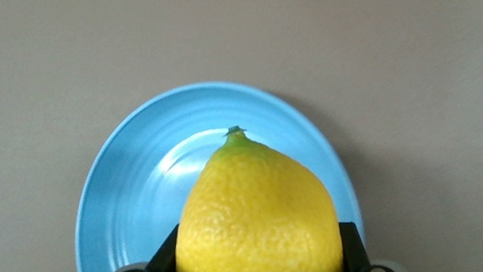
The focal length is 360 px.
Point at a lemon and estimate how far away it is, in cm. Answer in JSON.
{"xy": [260, 256], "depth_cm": 11.2}
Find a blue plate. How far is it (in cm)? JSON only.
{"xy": [148, 166], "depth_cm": 25.8}
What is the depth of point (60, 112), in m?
0.300
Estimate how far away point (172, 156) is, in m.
0.257
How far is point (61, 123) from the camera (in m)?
0.298
